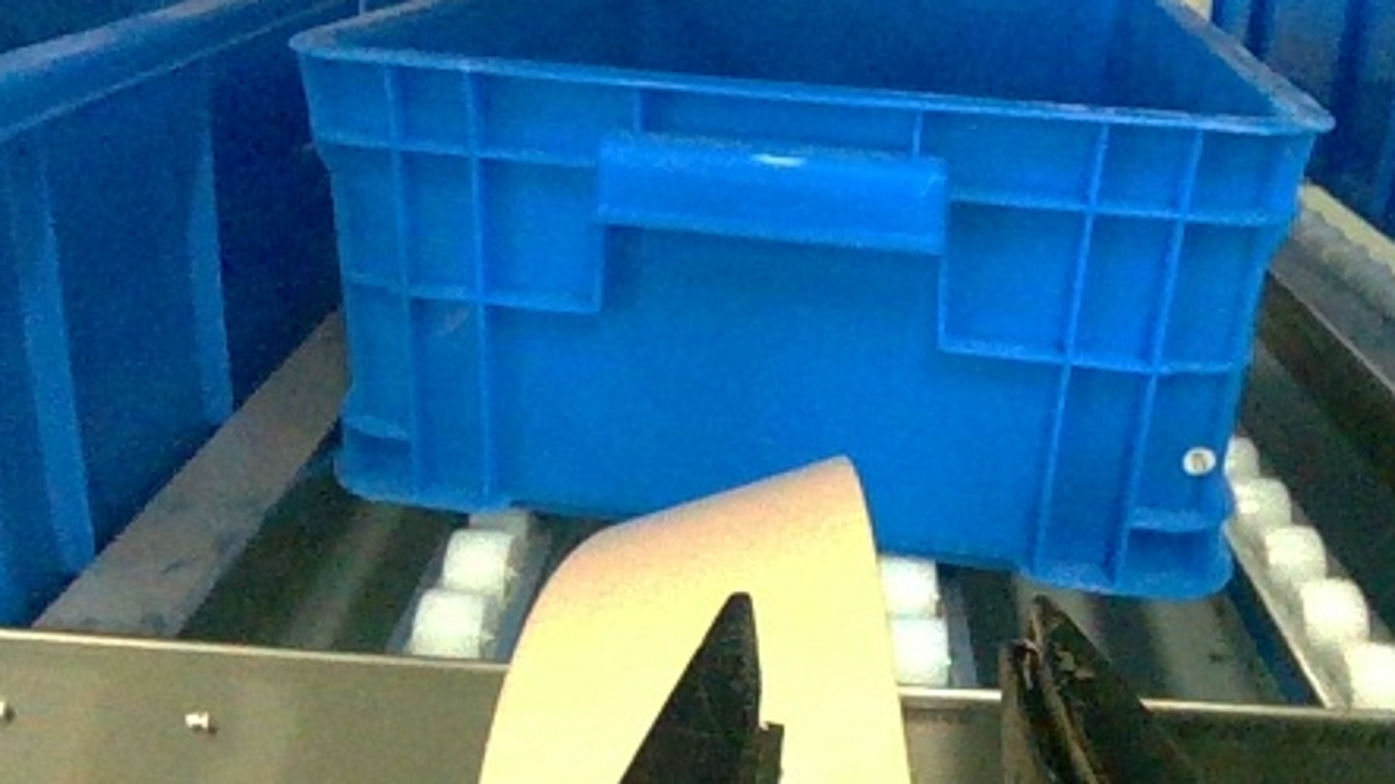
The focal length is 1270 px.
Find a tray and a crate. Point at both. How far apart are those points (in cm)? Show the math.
Tray: at (798, 357), depth ~ 40.4 cm
Crate: at (798, 240), depth ~ 38.6 cm
Gap across the image ~ 3.6 cm
Depth gap = 40.4 - 38.6 = 1.8 cm
Straight-line distance = sqrt(gap across the image**2 + depth gap**2) = sqrt(3.6**2 + 1.8**2) = 4.0 cm
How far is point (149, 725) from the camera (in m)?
0.360
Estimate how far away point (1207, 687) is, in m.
0.434
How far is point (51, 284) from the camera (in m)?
0.346
